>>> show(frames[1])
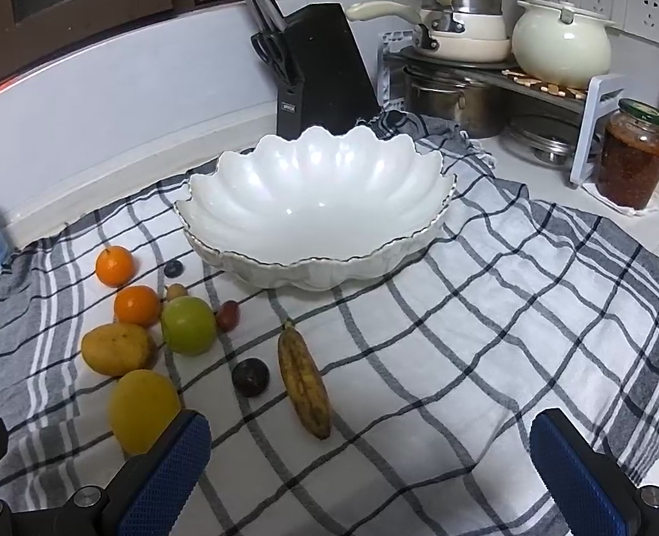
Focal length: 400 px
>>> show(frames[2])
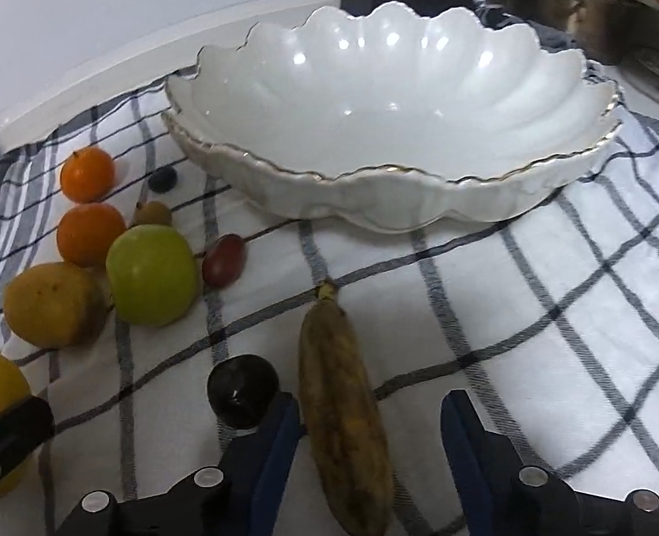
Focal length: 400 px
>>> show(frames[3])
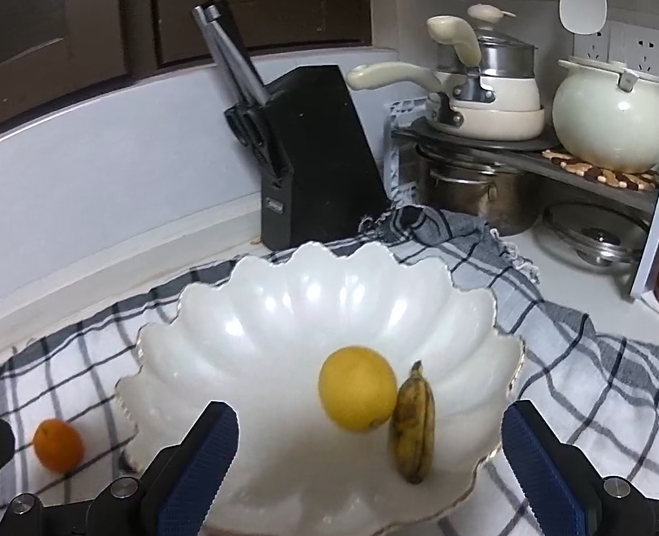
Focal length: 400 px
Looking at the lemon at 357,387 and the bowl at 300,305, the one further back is the bowl.
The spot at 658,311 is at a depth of 34.7 cm.
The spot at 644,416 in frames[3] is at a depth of 23.4 cm.
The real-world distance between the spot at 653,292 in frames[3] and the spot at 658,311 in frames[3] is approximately 3.8 cm.
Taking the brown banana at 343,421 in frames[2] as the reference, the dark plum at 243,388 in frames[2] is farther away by 2.1 cm.
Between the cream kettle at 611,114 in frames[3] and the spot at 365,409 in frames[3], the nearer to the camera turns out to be the spot at 365,409 in frames[3].
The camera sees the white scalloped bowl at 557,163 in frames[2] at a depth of 12.7 cm.
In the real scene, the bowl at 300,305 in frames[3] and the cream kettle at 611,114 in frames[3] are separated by 40.0 cm, point to point.
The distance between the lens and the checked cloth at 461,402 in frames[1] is 26.4 cm.
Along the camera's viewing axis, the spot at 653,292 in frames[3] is 37.3 cm out.
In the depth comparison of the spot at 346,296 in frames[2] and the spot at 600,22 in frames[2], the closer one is the spot at 346,296 in frames[2].
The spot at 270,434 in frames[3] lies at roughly 27.8 cm from the camera.
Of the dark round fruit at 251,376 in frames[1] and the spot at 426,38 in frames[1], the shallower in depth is the dark round fruit at 251,376 in frames[1].
